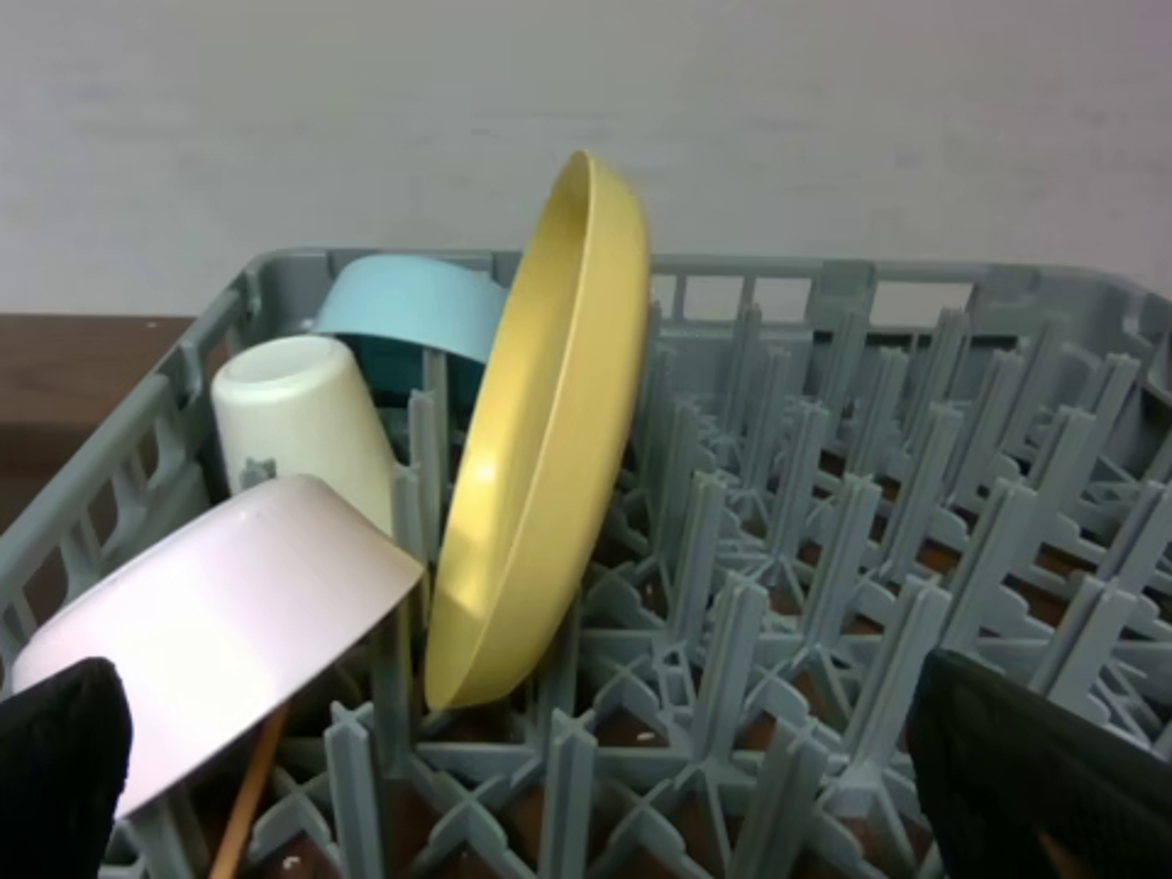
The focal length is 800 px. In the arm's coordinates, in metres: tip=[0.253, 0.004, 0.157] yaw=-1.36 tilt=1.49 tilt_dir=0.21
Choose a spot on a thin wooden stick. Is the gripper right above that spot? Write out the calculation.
Thin wooden stick: at (235, 833)
Going straight down, the gripper lands: below the picture
Gap right in the picture ~ -0.081 m
Gap up in the picture ~ 0.080 m
Picture right, in the arm's axes = (cos(yaw), sin(yaw)) = (cos(-1.36), sin(-1.36)) = (0.209, -0.978)
Picture up, in the arm's axes = (-sin(yaw), cos(yaw)) = (0.978, 0.209)
Move = gap right * picture right + gap up * picture up = -0.081 * (0.209, -0.978) + 0.080 * (0.978, 0.209) = (0.061, 0.096) m
Target = tip + move = (0.253, 0.004) + (0.061, 0.096) = (0.314, 0.100) m
Length of the move = sqrt(0.061**2 + 0.096**2) = 0.114 m
Lined up (within 0.02 m)? 0.114 >= 0.02, so no
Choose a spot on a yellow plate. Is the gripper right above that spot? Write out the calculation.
Yellow plate: at (513, 582)
Going straight down, the gripper lands: below the picture
Gap right in the picture ~ 0.002 m
Gap up in the picture ~ 0.079 m
Picture right, in the arm's axes = (cos(yaw), sin(yaw)) = (cos(-1.36), sin(-1.36)) = (0.209, -0.978)
Picture up, in the arm's axes = (-sin(yaw), cos(yaw)) = (0.978, 0.209)
Move = gap right * picture right + gap up * picture up = 0.002 * (0.209, -0.978) + 0.079 * (0.978, 0.209) = (0.078, 0.015) m
Target = tip + move = (0.253, 0.004) + (0.078, 0.015) = (0.331, 0.019) m
Length of the move = sqrt(0.078**2 + 0.015**2) = 0.079 m
Lined up (within 0.02 m)? 0.079 >= 0.02, so no
